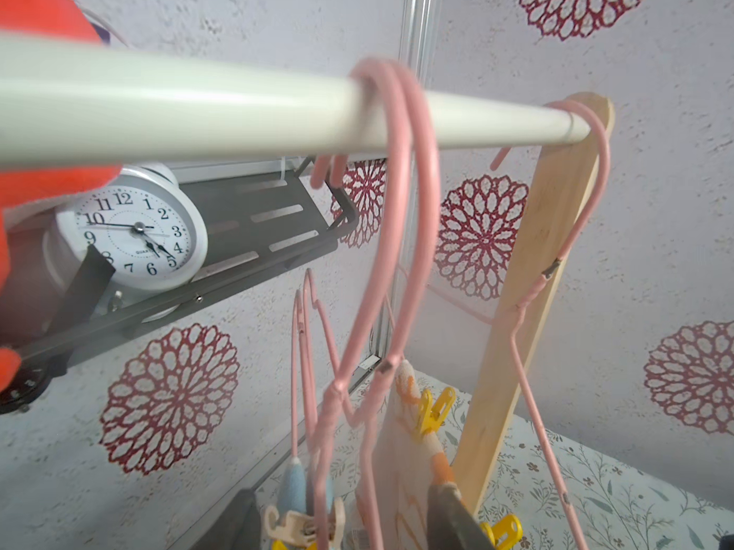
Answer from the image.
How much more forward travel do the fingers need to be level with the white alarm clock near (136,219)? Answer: 16.0 cm
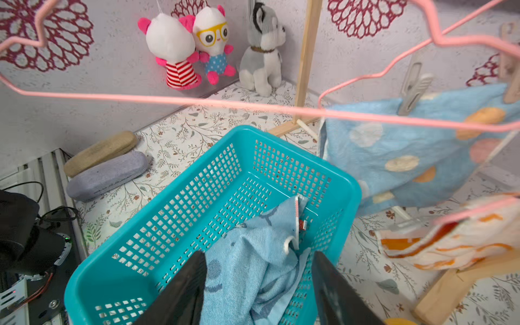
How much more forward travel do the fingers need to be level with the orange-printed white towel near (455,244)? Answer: 6.9 cm
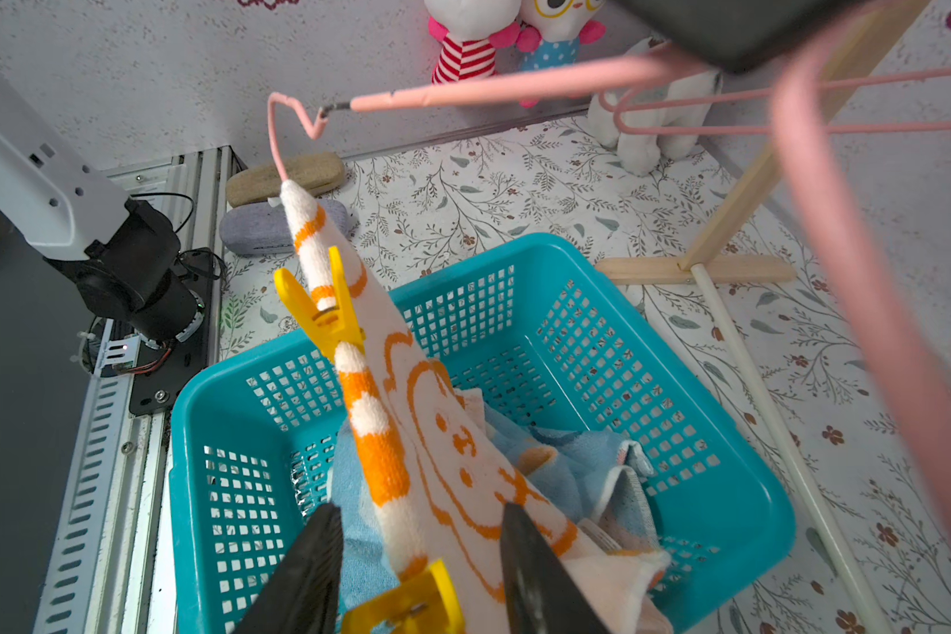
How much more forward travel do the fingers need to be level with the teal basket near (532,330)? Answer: 29.3 cm
